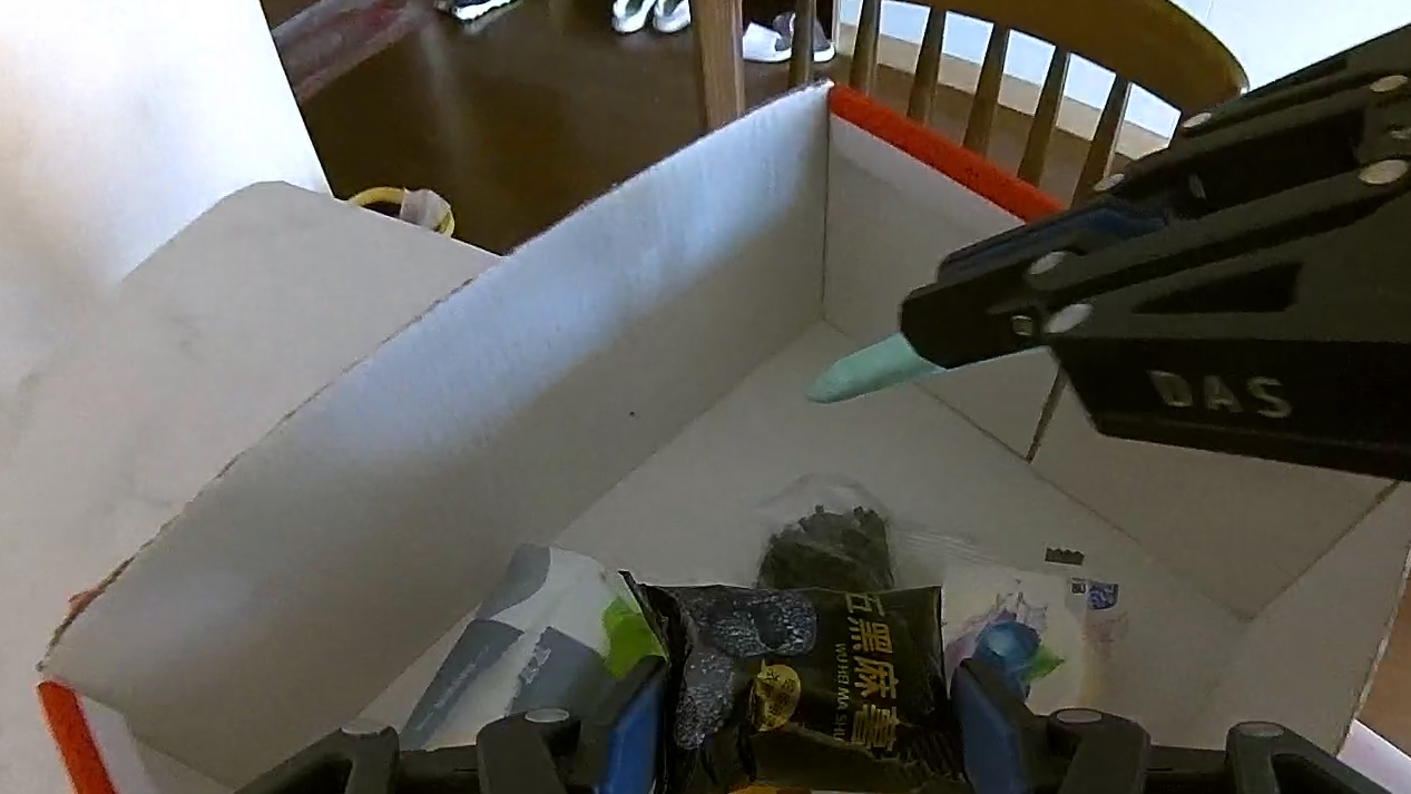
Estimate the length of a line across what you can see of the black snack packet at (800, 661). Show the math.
Actual size ≈ 3.6 cm
Edge pixels: (798, 589), (804, 787)
Apparent size = √((804 - 798)² + (787 - 589)²) = 198 px
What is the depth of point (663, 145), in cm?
166.5
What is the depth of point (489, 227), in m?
1.500
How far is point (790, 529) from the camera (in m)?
0.244
